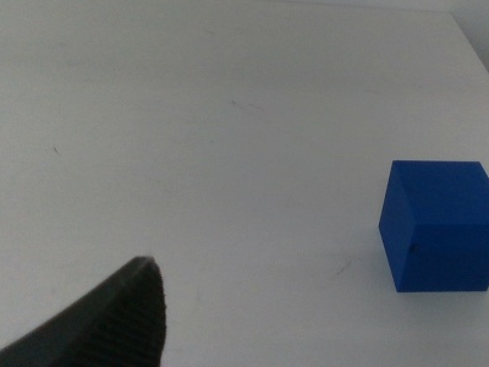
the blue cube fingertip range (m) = 0.164
